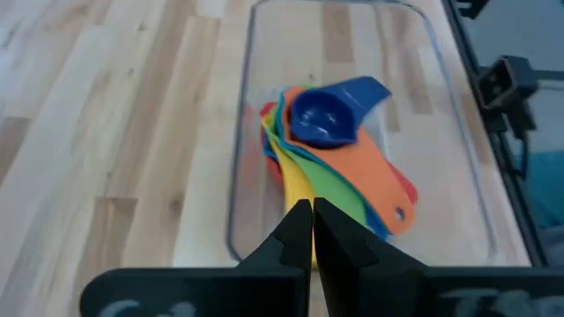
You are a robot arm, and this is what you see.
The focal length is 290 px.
Tell me the distance from the viewpoint to the spot at pixel column 39, row 178. It's 274 mm away.
How far is the spot at pixel column 39, row 178 away from the spot at pixel column 166, row 21? 244 mm or so.
Determine whether the spot at pixel column 166, row 21 or the spot at pixel column 161, row 177 is closer to the camera. The spot at pixel column 161, row 177 is the nearer one.
How much distance lies between the spot at pixel column 3, row 240 and the spot at pixel column 33, row 106, point to point? Close to 149 mm.
How far into the scene is the spot at pixel column 33, row 106, counting from the camera? 311 mm from the camera.
What is the depth value of the spot at pixel column 488, row 154? I'd estimate 306 mm.
